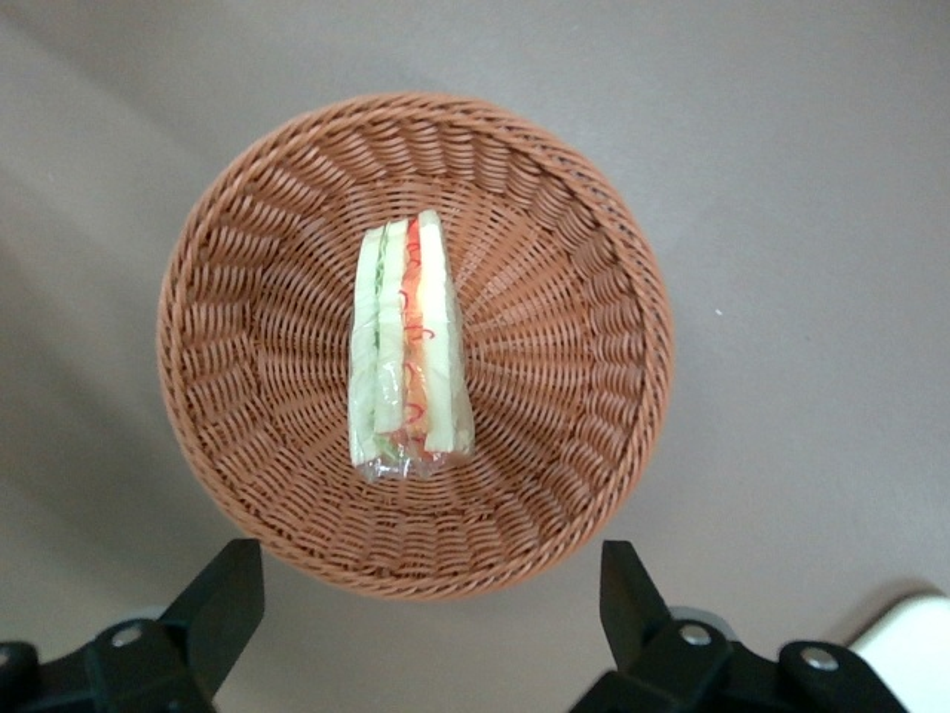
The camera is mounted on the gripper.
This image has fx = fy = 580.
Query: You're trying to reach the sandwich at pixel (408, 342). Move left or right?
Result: Left.
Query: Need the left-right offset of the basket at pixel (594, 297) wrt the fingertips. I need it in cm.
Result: 8.3 cm to the right.
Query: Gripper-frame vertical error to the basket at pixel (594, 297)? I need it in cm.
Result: 6.1 cm up.
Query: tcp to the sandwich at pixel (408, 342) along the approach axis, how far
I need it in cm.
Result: 12.5 cm.
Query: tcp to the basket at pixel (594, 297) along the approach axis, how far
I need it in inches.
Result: 7.7 in.
